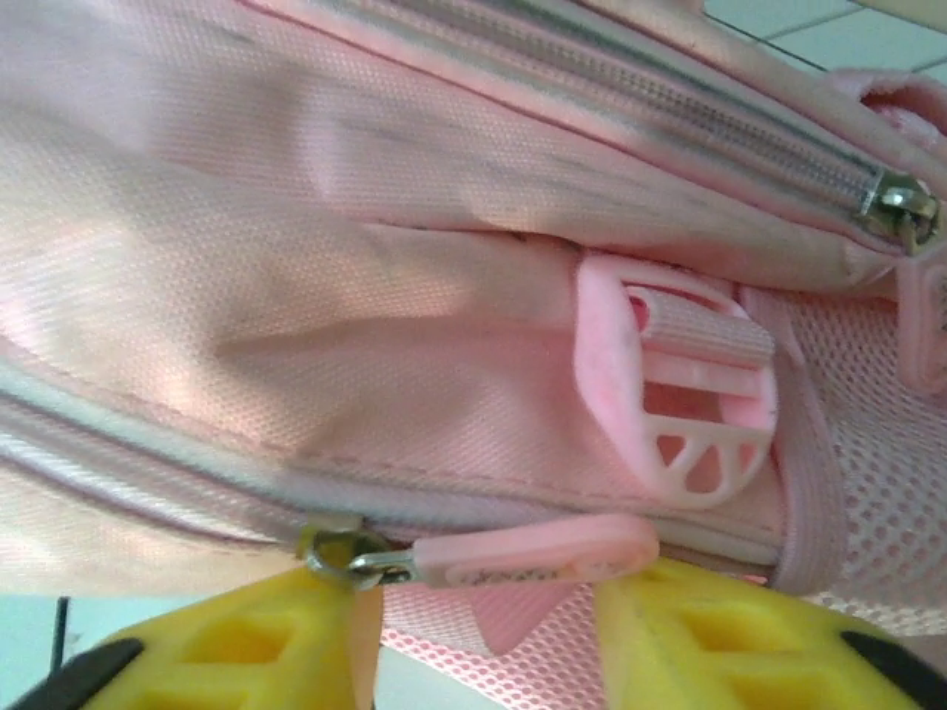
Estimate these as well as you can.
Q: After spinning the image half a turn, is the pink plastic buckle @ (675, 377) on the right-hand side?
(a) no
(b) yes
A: a
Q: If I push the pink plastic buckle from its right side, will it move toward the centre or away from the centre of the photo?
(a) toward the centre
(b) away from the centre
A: a
